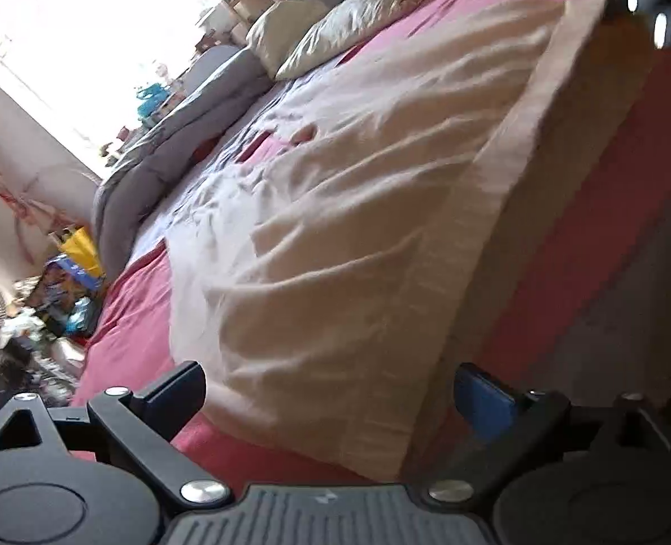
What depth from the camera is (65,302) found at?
1750 millimetres

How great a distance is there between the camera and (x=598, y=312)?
0.171 m

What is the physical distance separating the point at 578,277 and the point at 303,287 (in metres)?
0.121

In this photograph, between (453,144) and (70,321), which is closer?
(453,144)

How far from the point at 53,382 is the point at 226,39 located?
222.0 cm

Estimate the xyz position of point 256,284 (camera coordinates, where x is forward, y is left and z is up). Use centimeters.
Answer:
(21.0, 4.0, -0.6)

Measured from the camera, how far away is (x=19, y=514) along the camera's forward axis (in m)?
0.043

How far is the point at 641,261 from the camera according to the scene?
0.554ft

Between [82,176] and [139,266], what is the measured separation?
2.132 metres

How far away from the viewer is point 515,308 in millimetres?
161

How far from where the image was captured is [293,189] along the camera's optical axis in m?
0.263

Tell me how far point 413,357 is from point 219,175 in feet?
1.808

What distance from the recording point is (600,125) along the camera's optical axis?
15.6cm

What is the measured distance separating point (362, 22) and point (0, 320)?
1477 mm

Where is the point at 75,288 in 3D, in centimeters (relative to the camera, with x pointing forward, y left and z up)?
(182.9, 130.3, -8.5)

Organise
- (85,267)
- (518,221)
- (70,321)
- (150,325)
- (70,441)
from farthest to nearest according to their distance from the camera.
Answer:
(85,267) > (70,321) > (150,325) > (518,221) > (70,441)

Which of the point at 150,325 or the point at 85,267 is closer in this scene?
the point at 150,325

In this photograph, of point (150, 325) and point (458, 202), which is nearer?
point (458, 202)

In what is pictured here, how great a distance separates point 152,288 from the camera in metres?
0.479

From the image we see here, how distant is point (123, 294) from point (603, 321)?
0.583 meters

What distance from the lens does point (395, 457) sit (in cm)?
14.4

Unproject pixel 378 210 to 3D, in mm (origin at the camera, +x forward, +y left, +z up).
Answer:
(175, -18, 26)

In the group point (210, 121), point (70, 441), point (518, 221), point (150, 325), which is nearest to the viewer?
point (70, 441)
